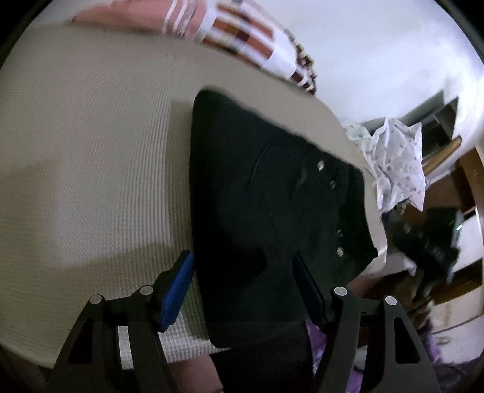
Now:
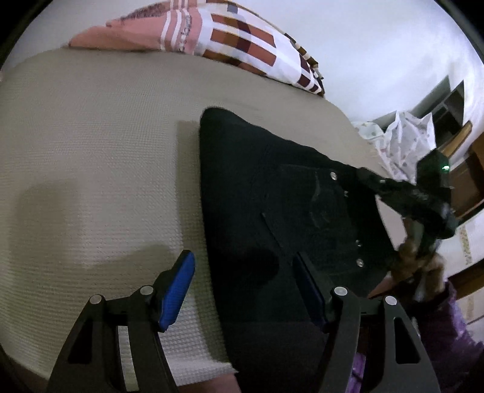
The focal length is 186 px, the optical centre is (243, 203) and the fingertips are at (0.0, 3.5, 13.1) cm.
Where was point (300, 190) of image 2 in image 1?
[287, 175]
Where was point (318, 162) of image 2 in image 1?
[307, 151]
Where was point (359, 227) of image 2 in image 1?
[342, 217]
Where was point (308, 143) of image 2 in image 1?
[299, 132]
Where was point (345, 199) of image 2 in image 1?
[331, 189]
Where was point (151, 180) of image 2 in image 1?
[140, 161]
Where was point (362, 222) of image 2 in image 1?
[344, 212]
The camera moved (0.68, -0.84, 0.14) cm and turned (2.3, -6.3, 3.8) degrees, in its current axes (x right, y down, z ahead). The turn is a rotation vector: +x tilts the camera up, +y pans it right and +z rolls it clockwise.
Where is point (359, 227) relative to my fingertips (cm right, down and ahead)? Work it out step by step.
Match in image 1: (342, 217)
Lens distortion: too large to triangulate
Estimated depth ≈ 19.0 cm
Right of the camera ≈ 13.9 cm
Down from the camera ≈ 2.9 cm
Offset = (right, down, depth) - fingertips = (13.9, 2.9, 19.0) - (0.0, 3.5, 13.1) = (13.9, -0.6, 5.9) cm
If I closed now, would that point be between the fingertips? no
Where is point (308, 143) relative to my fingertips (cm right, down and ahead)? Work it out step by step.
Match in image 1: (299, 132)
Lens distortion: small
With the camera's turn undone = (299, 132) rotated by (-2.3, 6.3, -3.8) degrees = (316, 134)
Shift in y = 134 - 143 = -9 px, too small to triangulate
Estimated depth ≈ 29.6 cm
Right of the camera ≈ 11.3 cm
Down from the camera ≈ -10.5 cm
Offset = (right, down, depth) - fingertips = (11.3, -10.5, 29.6) - (0.0, 3.5, 13.1) = (11.3, -14.0, 16.5) cm
If I closed now, would that point be between the fingertips? no
